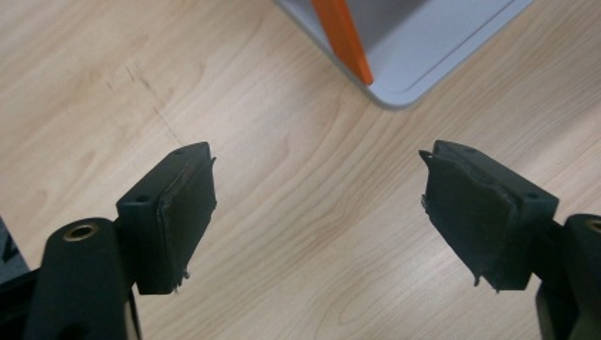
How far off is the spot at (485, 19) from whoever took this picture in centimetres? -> 23.7
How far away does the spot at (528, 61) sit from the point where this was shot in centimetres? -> 23.2
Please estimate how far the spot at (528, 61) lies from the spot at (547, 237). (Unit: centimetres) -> 22.3
